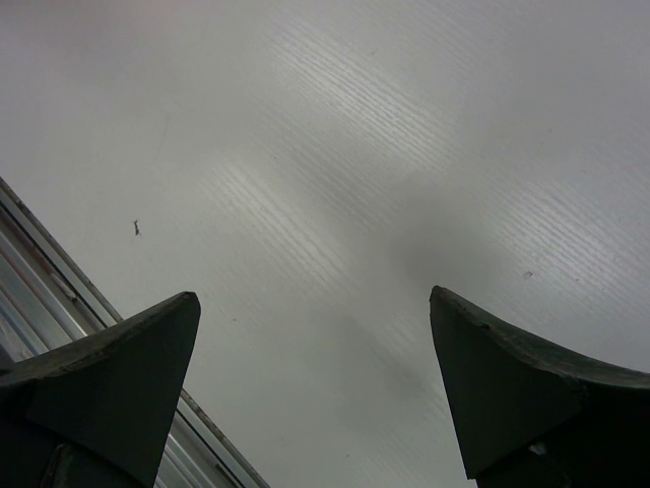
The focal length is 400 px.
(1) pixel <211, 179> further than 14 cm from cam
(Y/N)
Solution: Y
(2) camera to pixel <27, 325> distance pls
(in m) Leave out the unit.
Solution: 0.377
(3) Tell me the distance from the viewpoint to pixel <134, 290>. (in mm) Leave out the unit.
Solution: 329
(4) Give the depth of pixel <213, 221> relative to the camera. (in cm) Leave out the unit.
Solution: 30.0
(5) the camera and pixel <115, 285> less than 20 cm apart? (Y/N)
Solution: N
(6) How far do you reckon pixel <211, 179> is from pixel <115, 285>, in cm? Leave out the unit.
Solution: 12.8
